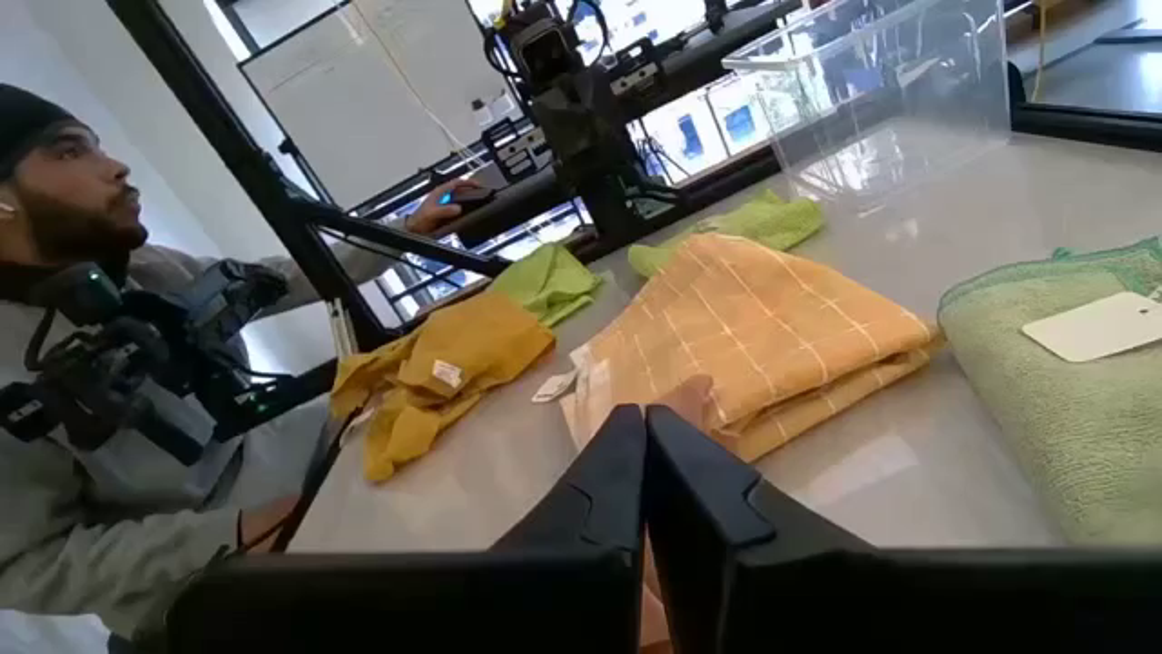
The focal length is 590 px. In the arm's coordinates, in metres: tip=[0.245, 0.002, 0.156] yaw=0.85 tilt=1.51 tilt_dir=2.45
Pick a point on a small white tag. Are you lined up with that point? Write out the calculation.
Small white tag: pixel (1112, 326)
Spot straight below the gripper: below the image
Offset right in the image ≈ 0.180 m
Offset up in the image ≈ 0.147 m
Image right, in the arm's axes = (cos(yaw), sin(yaw)) = (cos(0.85), sin(0.85)) = (0.660, 0.751)
Image up, in the arm's axes = (-sin(yaw), cos(yaw)) = (-0.751, 0.660)
Move = offset right × image right + offset up × image up = 0.180 × (0.660, 0.751) + 0.147 × (-0.751, 0.660) = (0.008, 0.232) m
Goal = tip + move = (0.245, 0.002) + (0.008, 0.232) = (0.253, 0.234) m
Distance to move = √(0.008² + 0.232²) = 0.232 m
Lined up (within 0.02 m)? 0.232 ≥ 0.02, so no
